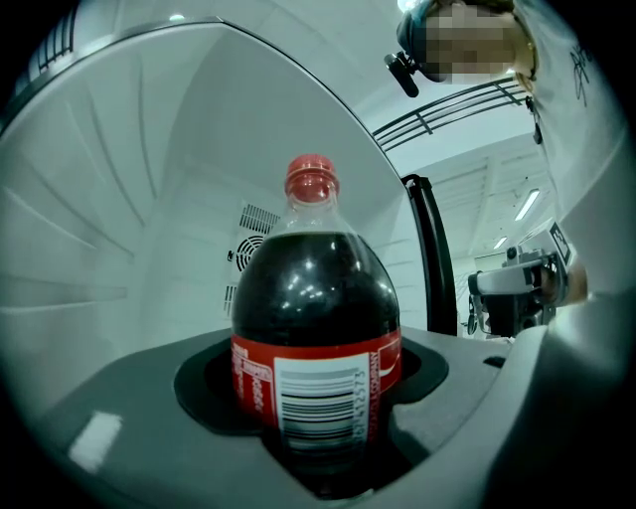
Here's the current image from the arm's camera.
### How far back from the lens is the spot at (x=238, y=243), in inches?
9.2 inches.

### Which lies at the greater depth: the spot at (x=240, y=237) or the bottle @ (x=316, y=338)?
The spot at (x=240, y=237).

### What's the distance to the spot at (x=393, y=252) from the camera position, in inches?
10.2 inches.

